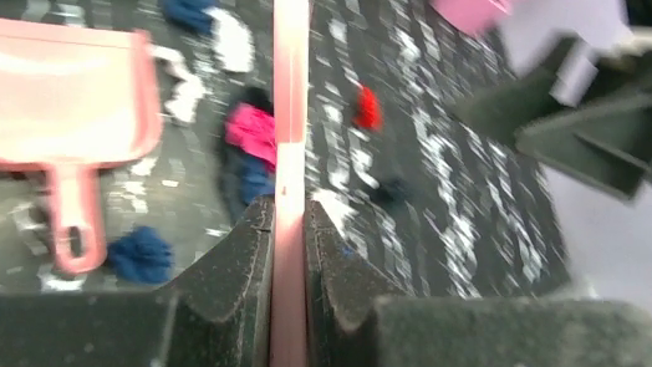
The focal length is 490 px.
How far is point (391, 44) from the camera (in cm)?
64.0
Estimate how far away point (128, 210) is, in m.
0.389
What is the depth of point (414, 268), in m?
0.560
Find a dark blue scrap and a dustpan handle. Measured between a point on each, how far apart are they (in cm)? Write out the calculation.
Dark blue scrap: pixel (139, 255), depth ≈ 36.7 cm
Dustpan handle: pixel (76, 230), depth ≈ 32.9 cm
Offset in the image plane ≈ 4.0 cm
Depth offset = 36.7 − 32.9 = 3.8 cm
Total distance = √(offset in the image plane² + depth offset²) = √(4.0² + 3.8²) = 5.5 cm
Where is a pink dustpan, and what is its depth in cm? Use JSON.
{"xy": [54, 100], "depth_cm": 37.6}
